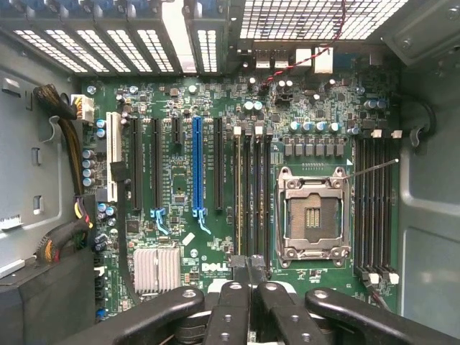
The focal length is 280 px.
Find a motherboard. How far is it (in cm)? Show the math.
Position in the image: (240, 162)
Edges: (88, 192), (397, 186)
Size in the image = √((397 − 88)² + (192 − 186)²) = 309 px
Real size ≈ 31.7 cm
Depth = focal length × real size ÷ size in the image = 280 × 31.7 ÷ 309 = 28.7 cm
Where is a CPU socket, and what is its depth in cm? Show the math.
Position in the image: (312, 215)
Edges: (313, 177), (313, 259)
Size in the image = 259 − 177 = 82 px
Real size ≈ 8.3 cm
Depth = focal length × real size ÷ size in the image = 280 × 8.3 ÷ 82 = 28.3 cm
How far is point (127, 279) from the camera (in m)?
0.283
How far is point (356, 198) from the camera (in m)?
0.288
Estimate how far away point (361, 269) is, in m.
0.282
